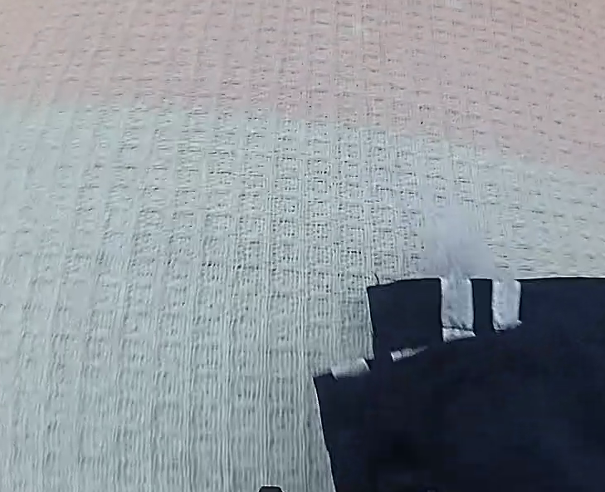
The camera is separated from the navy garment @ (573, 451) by 151 millimeters.
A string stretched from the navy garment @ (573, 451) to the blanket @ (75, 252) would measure 191 millimeters.
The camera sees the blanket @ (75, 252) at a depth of 174 millimeters.
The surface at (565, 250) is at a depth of 197 millimeters.
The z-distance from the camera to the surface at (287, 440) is 152 millimeters.
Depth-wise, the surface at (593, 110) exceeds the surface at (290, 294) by 65 millimeters.
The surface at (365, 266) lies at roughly 181 millimeters from the camera.
